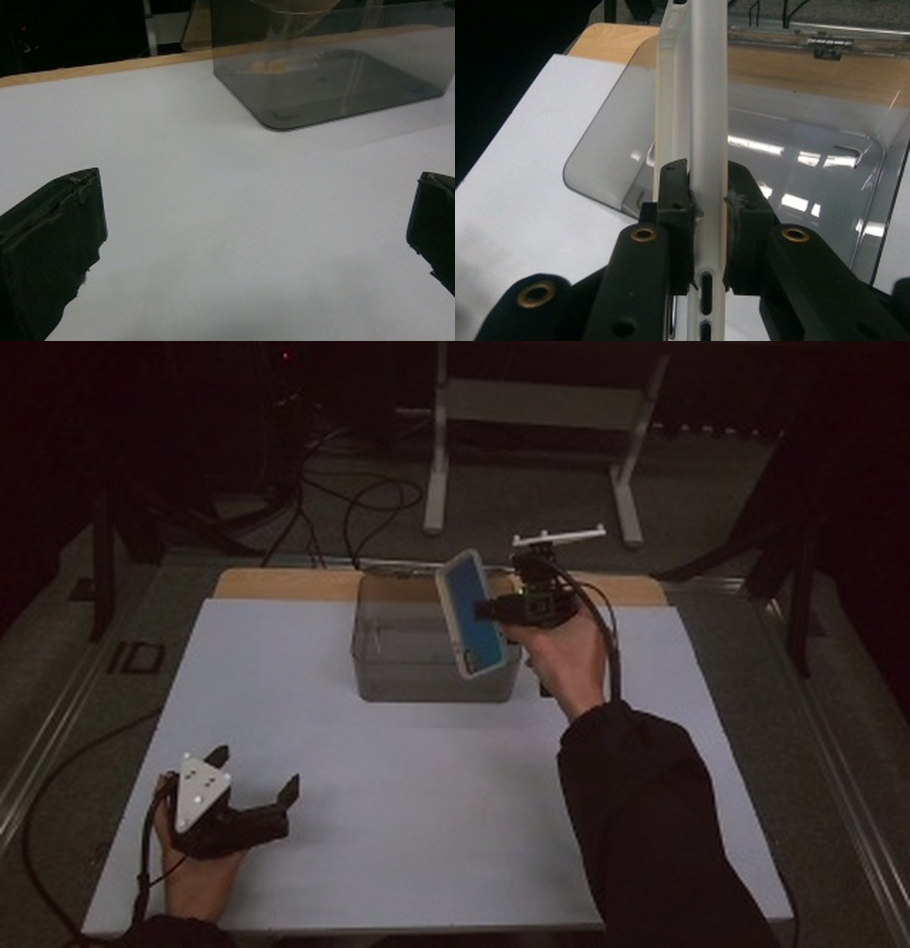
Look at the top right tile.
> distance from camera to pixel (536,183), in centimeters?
39.6 centimeters
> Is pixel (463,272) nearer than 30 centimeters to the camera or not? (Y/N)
N
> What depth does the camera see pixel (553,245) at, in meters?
0.346 meters
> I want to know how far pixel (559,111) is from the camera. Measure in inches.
17.5 inches
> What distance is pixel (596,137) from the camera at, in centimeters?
27.8 centimeters
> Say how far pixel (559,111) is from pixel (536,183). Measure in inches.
4.6 inches
